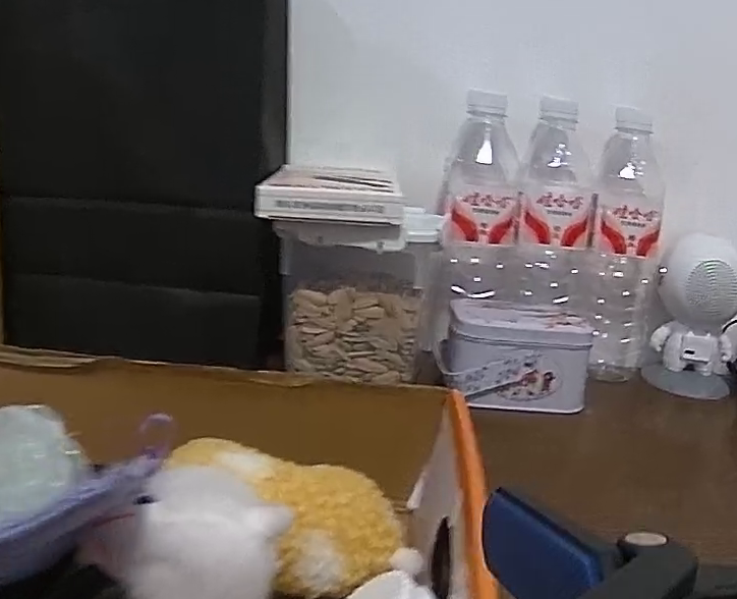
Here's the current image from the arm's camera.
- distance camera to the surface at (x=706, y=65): 0.616 m
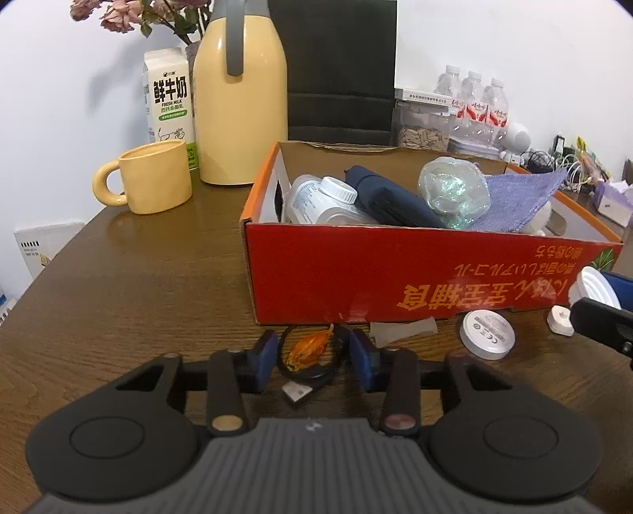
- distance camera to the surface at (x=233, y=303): 0.204 m
